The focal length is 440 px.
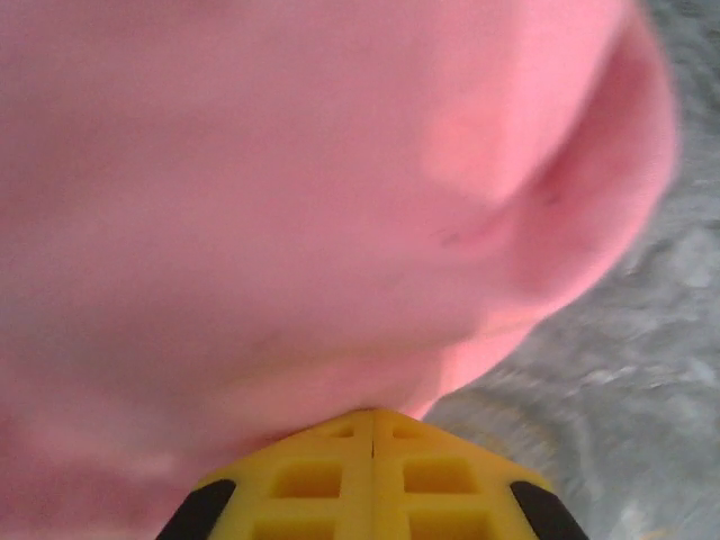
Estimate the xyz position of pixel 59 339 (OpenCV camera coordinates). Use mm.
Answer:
(-64, 14, 92)

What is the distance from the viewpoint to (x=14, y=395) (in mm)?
88

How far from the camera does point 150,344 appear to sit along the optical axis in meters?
0.09

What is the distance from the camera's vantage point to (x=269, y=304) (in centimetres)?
9.7

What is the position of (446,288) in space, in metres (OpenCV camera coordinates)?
(0.019, 0.004, 0.103)

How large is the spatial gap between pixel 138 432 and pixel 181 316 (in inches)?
1.00

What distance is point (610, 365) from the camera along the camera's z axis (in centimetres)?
11.7

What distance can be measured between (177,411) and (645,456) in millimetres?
112

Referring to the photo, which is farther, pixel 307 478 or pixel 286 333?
pixel 286 333

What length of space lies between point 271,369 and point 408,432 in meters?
0.03

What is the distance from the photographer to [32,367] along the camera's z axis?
9.0cm

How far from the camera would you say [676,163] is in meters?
0.15

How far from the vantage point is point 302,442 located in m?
0.07

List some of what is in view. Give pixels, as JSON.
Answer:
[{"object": "pink cloth", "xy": [282, 203]}]

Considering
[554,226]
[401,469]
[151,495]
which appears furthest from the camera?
[554,226]

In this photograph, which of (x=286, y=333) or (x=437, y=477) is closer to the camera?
(x=437, y=477)

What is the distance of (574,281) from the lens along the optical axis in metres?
0.11

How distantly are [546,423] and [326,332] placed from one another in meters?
0.06
